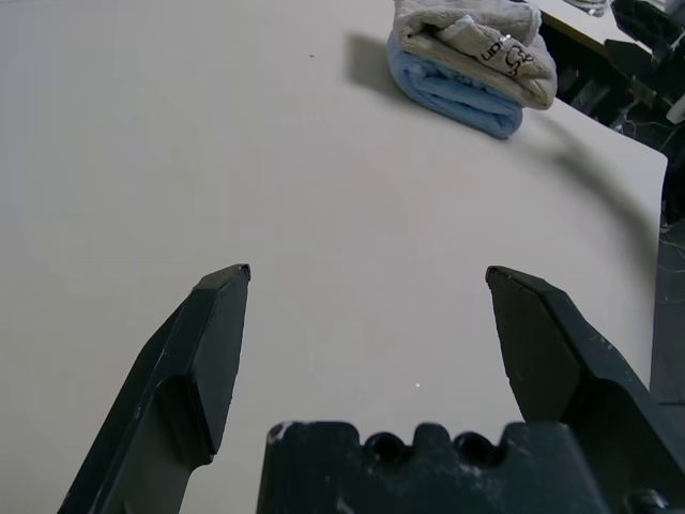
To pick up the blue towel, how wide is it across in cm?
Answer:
Somewhere near 4.8 centimeters.
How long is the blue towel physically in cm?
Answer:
Looks like 15.6 centimeters.
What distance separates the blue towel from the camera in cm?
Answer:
About 43.3 centimeters from the camera.
